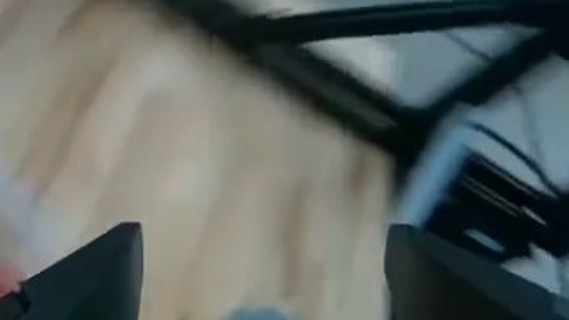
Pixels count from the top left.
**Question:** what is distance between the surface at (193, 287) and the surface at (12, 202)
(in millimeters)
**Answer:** 136 mm

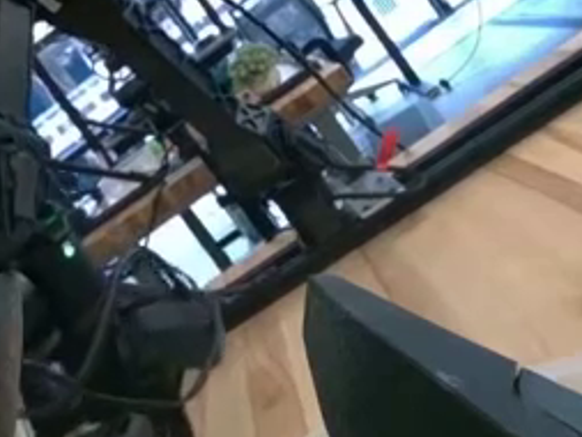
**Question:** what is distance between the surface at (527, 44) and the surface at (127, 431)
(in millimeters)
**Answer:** 3716 mm

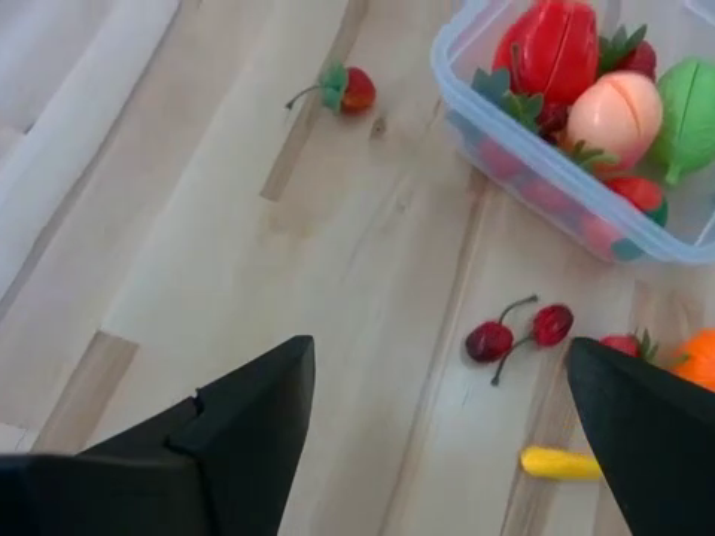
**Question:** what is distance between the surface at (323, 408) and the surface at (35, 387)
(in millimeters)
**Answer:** 137 mm

